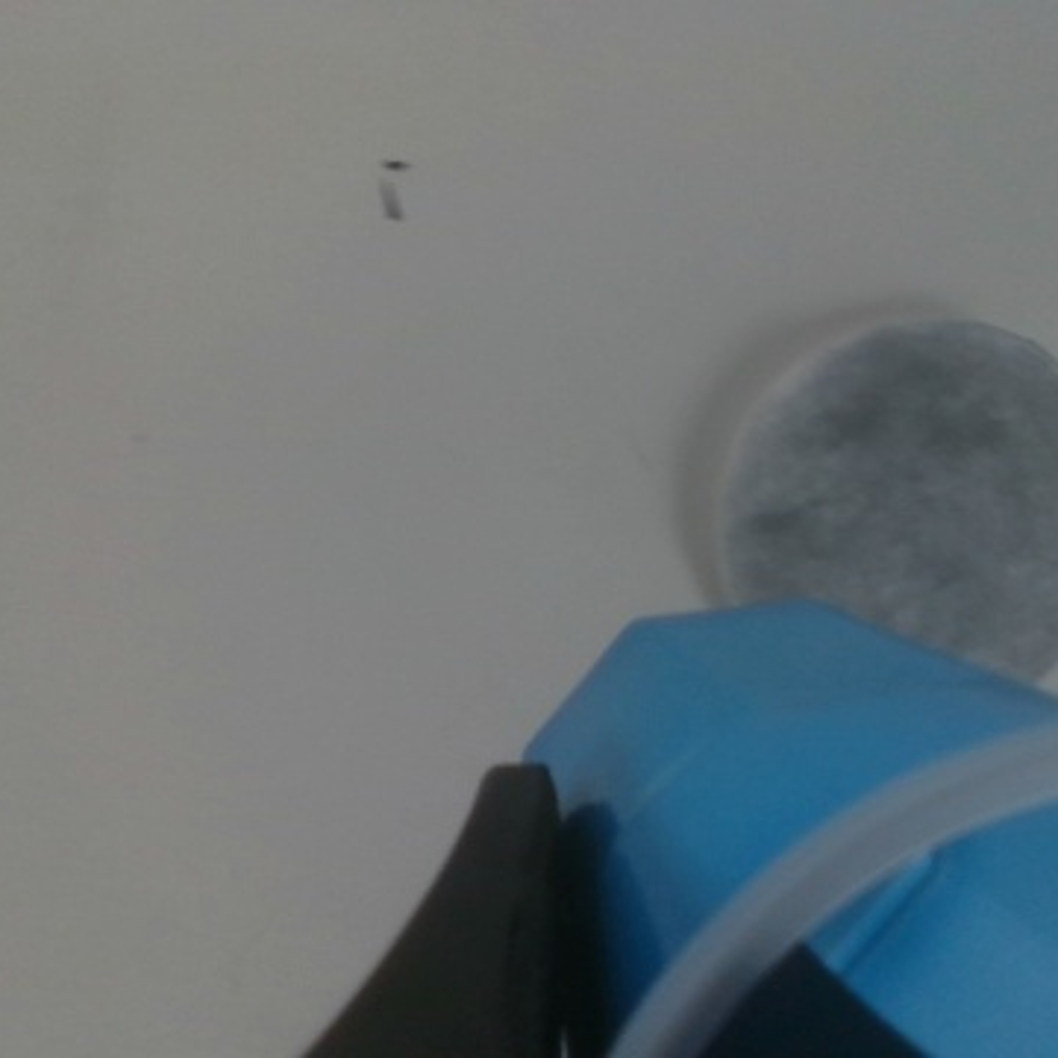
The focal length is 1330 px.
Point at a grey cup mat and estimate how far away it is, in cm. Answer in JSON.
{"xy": [927, 492], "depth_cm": 29.0}
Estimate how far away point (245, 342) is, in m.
0.28
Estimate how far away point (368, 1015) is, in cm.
7.9
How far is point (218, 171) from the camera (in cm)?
28.6
